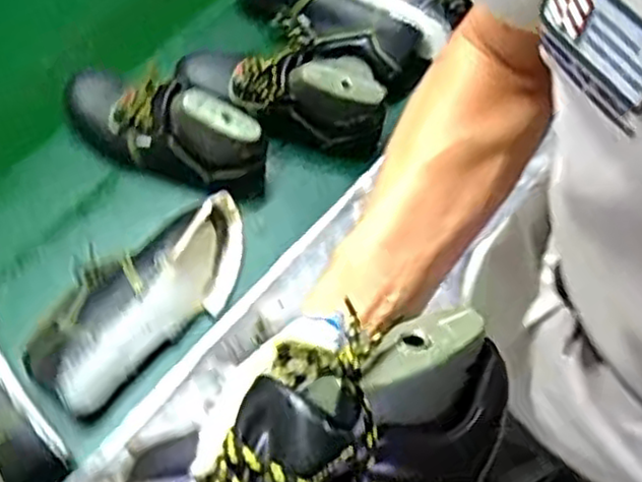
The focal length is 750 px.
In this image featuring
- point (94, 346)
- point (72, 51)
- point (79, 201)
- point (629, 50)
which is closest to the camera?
point (629, 50)

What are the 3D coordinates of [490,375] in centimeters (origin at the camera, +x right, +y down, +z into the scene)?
(8.7, 6.9, 38.8)

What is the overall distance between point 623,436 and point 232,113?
0.576 metres

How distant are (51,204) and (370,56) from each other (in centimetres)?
45.3

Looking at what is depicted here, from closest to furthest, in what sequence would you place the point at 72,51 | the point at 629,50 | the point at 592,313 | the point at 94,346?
the point at 629,50 < the point at 592,313 < the point at 94,346 < the point at 72,51

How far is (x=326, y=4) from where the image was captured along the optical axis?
98.9 cm

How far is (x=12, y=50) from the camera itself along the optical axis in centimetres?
109.4

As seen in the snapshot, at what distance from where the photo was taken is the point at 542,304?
53.7 cm

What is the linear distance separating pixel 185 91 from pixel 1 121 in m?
0.410

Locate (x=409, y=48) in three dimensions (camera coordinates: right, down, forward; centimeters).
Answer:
(11.7, -25.4, 99.0)

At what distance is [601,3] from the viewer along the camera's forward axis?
273 millimetres

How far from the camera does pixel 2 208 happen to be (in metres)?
0.898

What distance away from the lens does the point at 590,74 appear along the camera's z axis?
0.960 feet

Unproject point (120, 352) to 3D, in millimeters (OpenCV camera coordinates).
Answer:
(-214, 119, 790)

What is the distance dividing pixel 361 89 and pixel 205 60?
8.44 inches

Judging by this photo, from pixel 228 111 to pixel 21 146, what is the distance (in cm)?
46.1

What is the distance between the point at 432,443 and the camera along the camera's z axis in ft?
1.188

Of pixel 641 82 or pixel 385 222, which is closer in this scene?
pixel 641 82

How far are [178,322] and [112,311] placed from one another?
0.077 m

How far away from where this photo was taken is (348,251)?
0.474 metres

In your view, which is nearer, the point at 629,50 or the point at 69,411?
the point at 629,50

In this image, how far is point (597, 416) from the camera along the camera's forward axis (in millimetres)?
502

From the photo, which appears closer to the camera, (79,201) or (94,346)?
(94,346)
